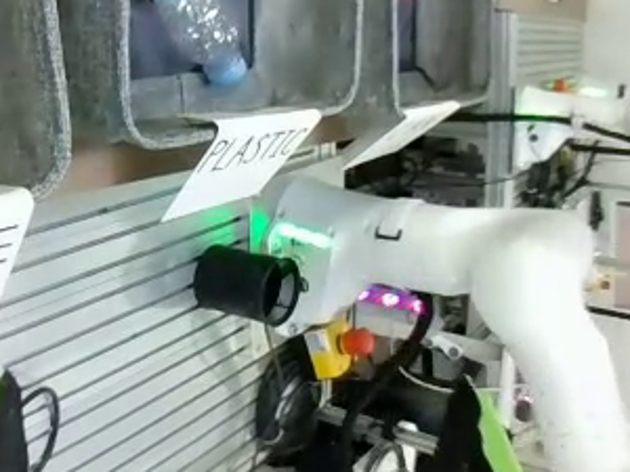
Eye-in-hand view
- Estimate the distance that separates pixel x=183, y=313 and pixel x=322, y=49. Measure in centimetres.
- 37.2 cm
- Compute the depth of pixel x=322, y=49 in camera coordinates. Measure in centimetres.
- 66.4 cm
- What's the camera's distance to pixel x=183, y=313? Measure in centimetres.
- 88.1 cm
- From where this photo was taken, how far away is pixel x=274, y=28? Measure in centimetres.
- 66.5 cm
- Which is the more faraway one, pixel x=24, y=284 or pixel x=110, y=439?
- pixel x=110, y=439
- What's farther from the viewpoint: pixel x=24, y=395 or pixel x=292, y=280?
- pixel x=292, y=280
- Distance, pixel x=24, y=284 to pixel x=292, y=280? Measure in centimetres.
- 34.0 cm
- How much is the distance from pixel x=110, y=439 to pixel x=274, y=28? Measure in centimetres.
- 47.5 cm
